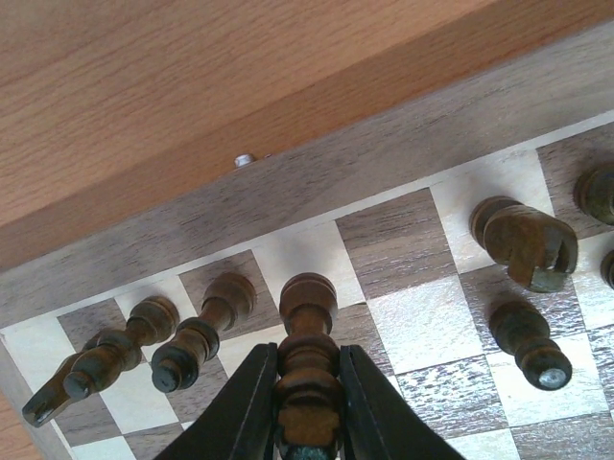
What size is the dark brown pawn seen at x=519, y=330 along its longest edge?
Around 1.1 in.
the depth at the dark brown pawn seen at x=519, y=330?
Around 4.2 in.
